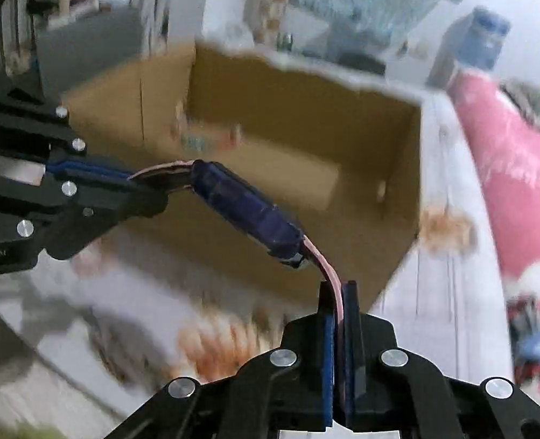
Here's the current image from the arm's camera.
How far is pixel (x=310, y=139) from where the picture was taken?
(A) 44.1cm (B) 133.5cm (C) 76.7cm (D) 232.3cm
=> (A)
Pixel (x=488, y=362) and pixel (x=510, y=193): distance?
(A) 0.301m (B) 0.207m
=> (A)
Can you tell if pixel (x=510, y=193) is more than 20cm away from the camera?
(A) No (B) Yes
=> (B)
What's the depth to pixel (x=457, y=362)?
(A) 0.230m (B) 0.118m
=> (A)
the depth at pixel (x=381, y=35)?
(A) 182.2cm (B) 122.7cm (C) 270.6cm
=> (A)
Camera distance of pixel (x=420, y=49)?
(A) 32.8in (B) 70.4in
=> (B)
